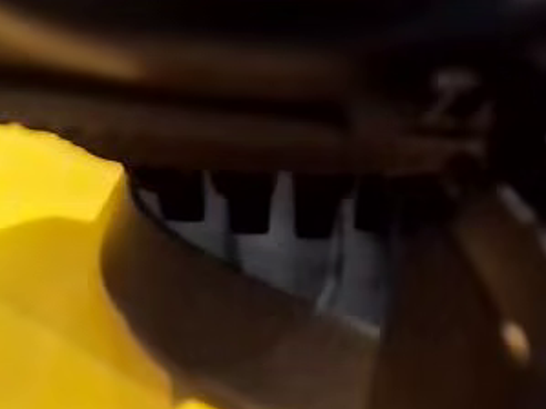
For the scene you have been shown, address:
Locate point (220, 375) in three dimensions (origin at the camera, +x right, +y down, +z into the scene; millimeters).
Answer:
(-14, 47, 147)

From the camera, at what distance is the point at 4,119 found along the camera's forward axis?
67 mm

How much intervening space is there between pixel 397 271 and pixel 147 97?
0.04 metres

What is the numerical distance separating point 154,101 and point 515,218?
0.04m

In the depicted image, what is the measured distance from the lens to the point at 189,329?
0.476 ft

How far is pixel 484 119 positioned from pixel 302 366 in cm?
9.7

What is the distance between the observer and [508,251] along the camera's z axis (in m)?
0.05

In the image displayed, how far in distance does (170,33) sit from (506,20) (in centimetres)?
2.9

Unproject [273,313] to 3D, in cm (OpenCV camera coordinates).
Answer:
(0.0, 2.8, 13.4)

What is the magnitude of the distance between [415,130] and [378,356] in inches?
1.16

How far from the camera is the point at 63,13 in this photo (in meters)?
0.05

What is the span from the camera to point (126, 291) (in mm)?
160

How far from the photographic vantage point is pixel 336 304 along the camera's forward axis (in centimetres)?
14.8

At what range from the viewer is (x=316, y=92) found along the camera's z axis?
5.4 centimetres

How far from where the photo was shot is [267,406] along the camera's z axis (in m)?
0.15

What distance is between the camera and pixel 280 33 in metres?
0.05

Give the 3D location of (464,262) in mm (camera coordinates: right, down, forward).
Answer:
(19, 6, 53)

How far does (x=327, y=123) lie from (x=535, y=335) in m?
0.03
